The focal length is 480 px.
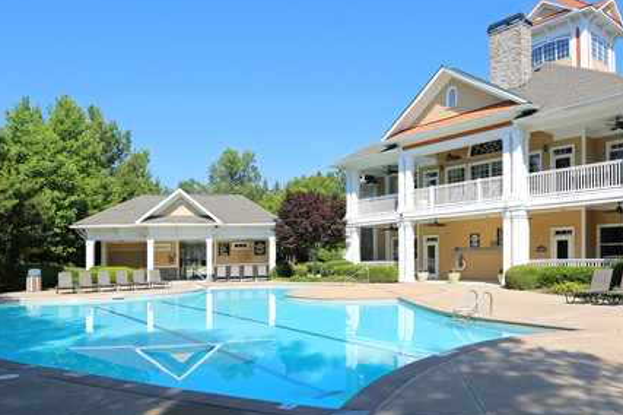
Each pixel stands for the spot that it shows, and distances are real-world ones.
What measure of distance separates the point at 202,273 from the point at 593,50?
2795 centimetres

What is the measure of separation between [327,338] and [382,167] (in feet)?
61.5

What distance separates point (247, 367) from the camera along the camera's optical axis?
8.53 metres

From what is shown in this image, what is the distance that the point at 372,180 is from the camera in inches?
1188

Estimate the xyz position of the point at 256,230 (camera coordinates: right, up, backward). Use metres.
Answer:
(-3.62, -1.58, -32.55)

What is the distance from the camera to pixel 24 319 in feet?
51.0

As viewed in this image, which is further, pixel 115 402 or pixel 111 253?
pixel 111 253

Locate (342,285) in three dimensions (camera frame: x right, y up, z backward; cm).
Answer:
(154, -380, -2286)

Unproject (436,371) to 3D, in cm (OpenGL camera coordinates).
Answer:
(163, -213, -594)

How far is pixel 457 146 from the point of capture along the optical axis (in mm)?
22459

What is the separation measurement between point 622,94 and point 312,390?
50.2ft

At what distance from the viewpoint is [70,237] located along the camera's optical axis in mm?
35203

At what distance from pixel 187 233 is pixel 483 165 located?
739 inches

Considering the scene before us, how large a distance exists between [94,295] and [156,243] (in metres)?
12.4

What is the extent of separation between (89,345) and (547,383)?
381 inches

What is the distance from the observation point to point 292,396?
22.5ft

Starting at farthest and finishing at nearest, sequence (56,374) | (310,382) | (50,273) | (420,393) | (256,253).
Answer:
(256,253), (50,273), (310,382), (56,374), (420,393)

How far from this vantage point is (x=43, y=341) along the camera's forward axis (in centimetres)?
1183

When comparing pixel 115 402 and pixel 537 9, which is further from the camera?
pixel 537 9

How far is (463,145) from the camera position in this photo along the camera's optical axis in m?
22.2

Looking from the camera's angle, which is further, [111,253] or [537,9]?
[111,253]

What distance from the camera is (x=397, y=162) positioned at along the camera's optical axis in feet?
88.6

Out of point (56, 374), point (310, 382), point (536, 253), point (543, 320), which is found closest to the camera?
point (56, 374)
